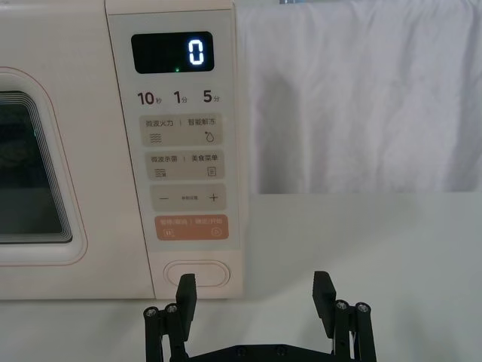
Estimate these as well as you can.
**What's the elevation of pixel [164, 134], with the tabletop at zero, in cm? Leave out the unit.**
16.4

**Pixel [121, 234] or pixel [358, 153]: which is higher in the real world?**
pixel [121, 234]

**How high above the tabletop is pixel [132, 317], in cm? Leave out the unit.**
0.0

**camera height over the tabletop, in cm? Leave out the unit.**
21.5

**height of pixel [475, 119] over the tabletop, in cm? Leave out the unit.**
10.6

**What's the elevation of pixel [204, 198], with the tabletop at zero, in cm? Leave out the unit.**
11.4

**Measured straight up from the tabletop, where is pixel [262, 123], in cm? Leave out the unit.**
9.9

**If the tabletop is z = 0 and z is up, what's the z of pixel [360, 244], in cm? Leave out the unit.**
0.0

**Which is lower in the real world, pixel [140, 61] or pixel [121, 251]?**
pixel [121, 251]

